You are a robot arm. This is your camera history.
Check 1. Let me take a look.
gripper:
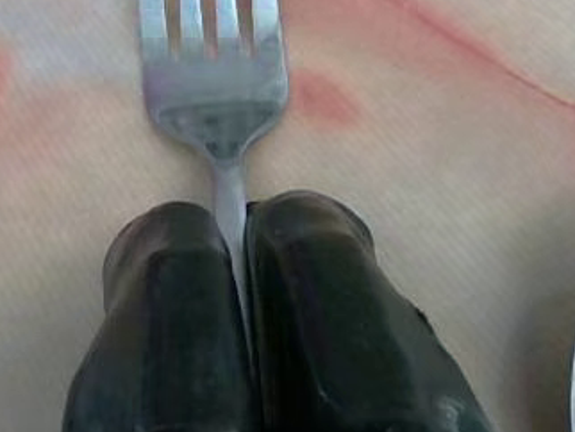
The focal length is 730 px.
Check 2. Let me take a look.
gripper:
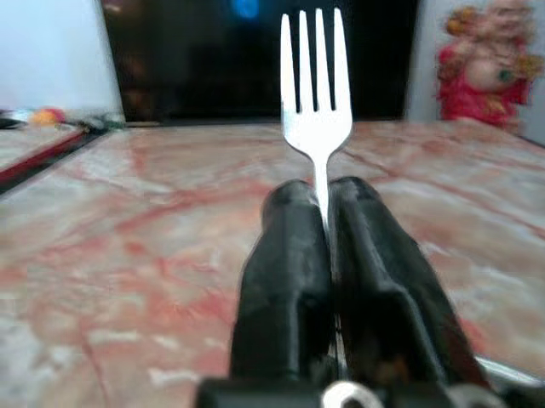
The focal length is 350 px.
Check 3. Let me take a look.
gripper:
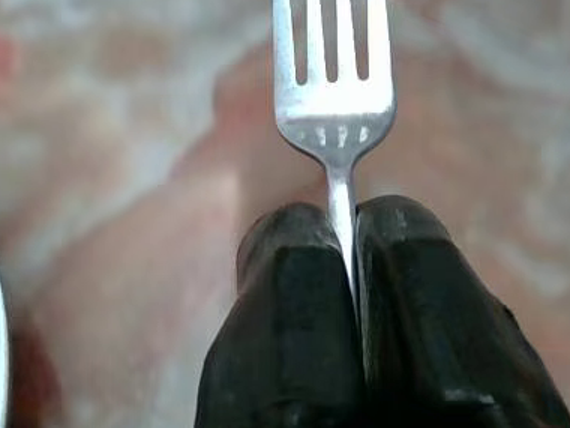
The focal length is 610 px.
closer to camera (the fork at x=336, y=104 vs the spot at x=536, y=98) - the fork at x=336, y=104
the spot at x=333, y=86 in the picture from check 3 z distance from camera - 12.2 cm
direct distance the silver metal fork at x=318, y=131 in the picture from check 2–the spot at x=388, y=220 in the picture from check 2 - 4.7 cm
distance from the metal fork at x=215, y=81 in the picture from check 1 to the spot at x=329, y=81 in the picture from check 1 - 1.9 cm
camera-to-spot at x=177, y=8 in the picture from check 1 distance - 13.6 cm
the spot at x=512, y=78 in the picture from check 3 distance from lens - 22.9 cm
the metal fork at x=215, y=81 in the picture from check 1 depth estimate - 12.4 cm
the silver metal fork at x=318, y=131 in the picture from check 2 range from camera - 11.3 cm
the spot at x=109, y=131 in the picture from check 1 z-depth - 11.5 cm
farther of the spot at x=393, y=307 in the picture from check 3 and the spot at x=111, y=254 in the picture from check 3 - the spot at x=111, y=254 in the picture from check 3
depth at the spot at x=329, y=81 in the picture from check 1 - 12.4 cm
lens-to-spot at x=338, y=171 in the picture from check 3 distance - 11.7 cm
